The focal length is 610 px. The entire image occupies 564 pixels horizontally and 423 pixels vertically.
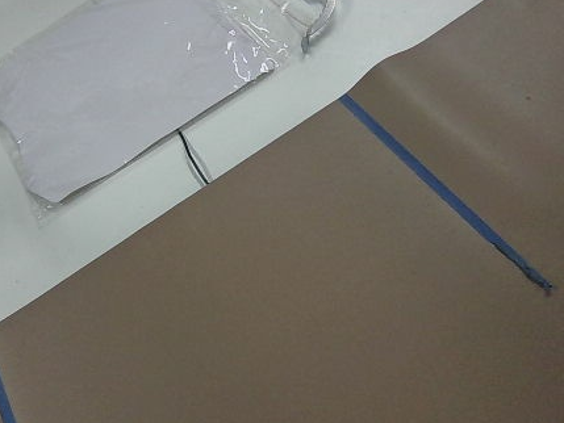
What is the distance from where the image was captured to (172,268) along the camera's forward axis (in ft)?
1.766

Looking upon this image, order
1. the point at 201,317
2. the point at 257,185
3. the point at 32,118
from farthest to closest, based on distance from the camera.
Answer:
the point at 32,118, the point at 257,185, the point at 201,317

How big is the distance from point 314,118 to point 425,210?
0.141 meters

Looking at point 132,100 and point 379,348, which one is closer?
point 379,348

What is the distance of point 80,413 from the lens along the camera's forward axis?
0.491 metres

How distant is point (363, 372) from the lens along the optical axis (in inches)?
18.43

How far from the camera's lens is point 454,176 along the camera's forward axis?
53.1 cm

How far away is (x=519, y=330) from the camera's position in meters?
0.462

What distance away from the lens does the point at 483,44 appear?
0.593 m

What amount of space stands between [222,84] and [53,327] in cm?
37.0

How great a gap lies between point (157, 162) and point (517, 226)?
0.410 metres

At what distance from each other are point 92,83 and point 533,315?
602 millimetres

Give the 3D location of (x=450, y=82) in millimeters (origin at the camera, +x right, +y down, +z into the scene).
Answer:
(158, -122, 577)

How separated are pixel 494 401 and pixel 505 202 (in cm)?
15.9

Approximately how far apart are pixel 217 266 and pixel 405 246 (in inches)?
6.27

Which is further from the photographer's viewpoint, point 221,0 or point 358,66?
point 221,0

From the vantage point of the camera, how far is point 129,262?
1.802 feet

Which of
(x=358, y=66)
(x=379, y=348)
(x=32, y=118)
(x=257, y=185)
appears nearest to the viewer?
(x=379, y=348)

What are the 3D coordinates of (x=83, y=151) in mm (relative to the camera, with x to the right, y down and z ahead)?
(-247, -74, 747)

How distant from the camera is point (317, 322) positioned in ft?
1.614

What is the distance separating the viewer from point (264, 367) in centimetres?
48.3

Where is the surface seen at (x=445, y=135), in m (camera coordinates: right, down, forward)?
(0.145, -0.068, 0.551)

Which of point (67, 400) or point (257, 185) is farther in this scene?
point (257, 185)
